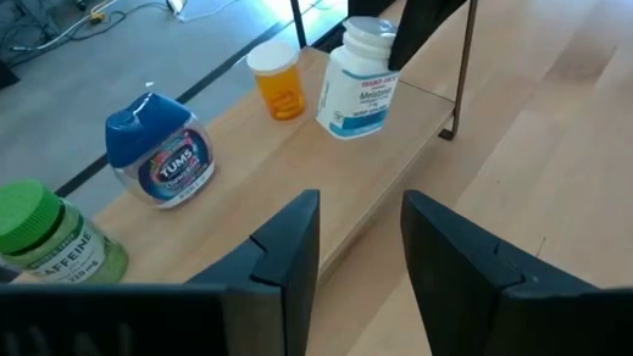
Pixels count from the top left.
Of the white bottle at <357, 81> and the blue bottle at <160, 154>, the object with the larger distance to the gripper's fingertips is the blue bottle.
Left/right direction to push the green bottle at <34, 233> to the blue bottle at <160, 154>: right.
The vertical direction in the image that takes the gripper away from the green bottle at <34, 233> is up.
